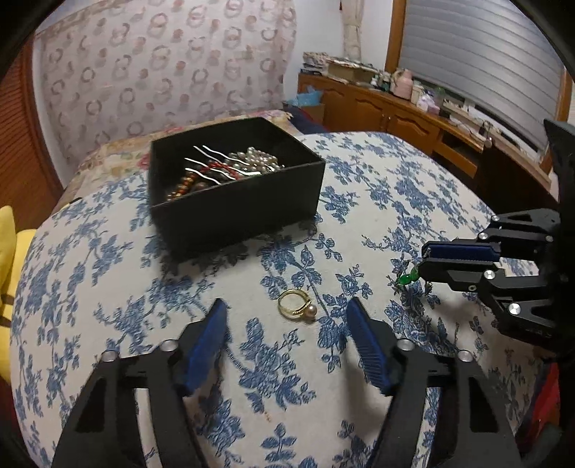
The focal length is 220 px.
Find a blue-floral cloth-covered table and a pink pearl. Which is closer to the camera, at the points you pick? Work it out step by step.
Blue-floral cloth-covered table: at (377, 201), depth ≈ 22.2 cm
Pink pearl: at (297, 306), depth ≈ 14.1 cm
Depths: 14.1 < 22.2
Closer: pink pearl
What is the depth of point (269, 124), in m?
0.212
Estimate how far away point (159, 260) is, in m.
0.157
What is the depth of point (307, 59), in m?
1.609
